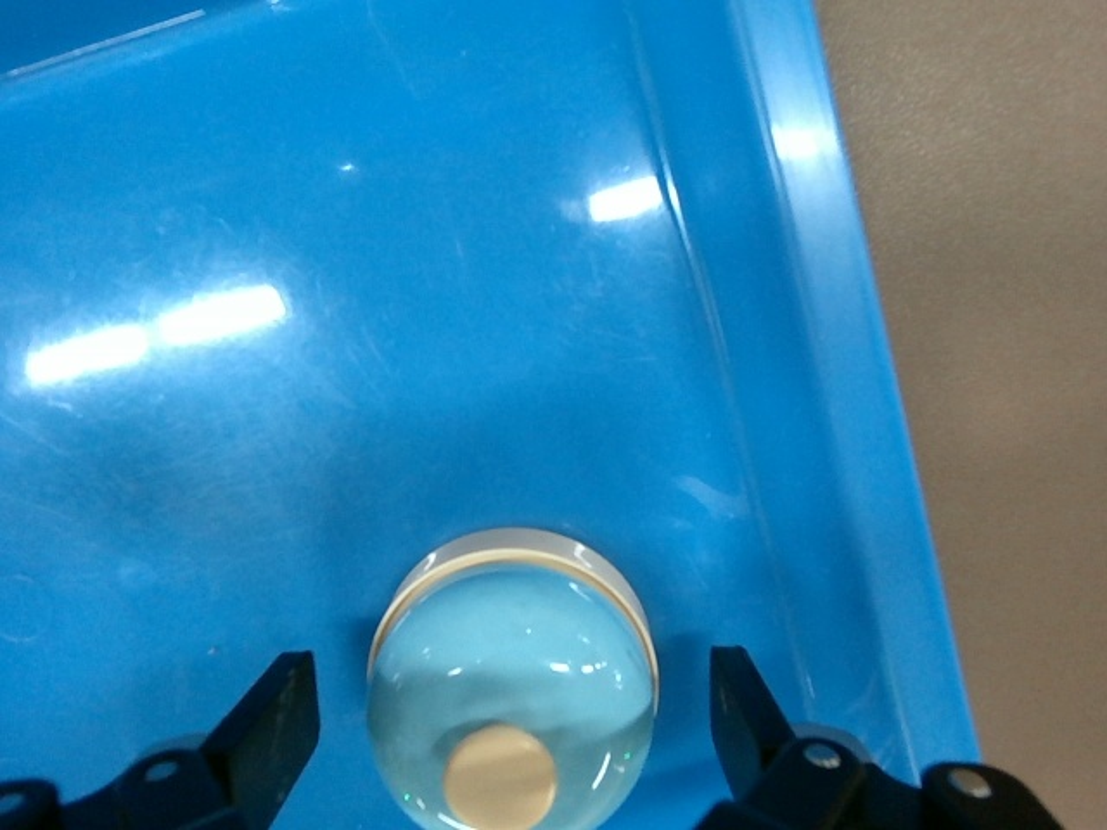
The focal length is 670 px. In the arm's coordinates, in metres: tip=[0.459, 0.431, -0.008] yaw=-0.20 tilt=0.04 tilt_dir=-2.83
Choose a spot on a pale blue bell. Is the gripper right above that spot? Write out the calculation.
Pale blue bell: pixel (514, 685)
Where the gripper would land: (513, 661)
Error right in the image: about 0.004 m
Error up in the image: about 0.016 m, after correcting for the viewing angle (in raw pixels, the point is below the landing spot)
Image right, in the arm's axes = (cos(yaw), sin(yaw)) = (cos(-0.20), sin(-0.20)) = (0.980, -0.199)
Image up, in the arm's axes = (-sin(yaw), cos(yaw)) = (0.199, 0.980)
Move = error right * image right + error up * image up = 0.004 * (0.980, -0.199) + 0.016 * (0.199, 0.980) = (0.007, 0.015) m
New position = tip + move = (0.459, 0.431) + (0.007, 0.015) = (0.466, 0.446) m
Length of the move = sqrt(0.007^2 + 0.015^2) = 0.017 m
Lined up (within 0.02 m)? 0.017 < 0.02, so yes
